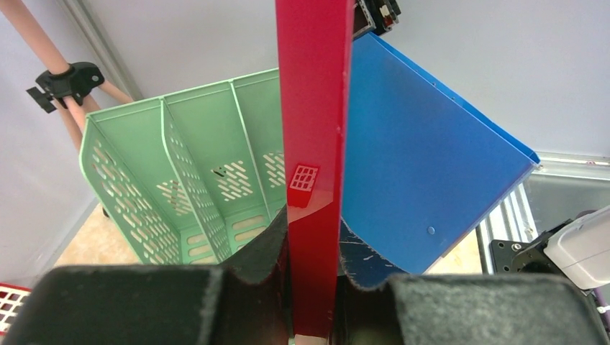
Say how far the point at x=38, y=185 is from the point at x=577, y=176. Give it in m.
Approximately 0.974 m.
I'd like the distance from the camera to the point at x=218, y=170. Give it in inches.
Approximately 18.3 in.
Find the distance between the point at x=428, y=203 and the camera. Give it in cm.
Approximately 30.6 cm.
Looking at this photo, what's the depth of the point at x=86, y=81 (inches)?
Approximately 13.5 in.
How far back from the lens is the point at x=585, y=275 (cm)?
Approximately 30.8 cm.
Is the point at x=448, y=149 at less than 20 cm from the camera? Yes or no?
No.
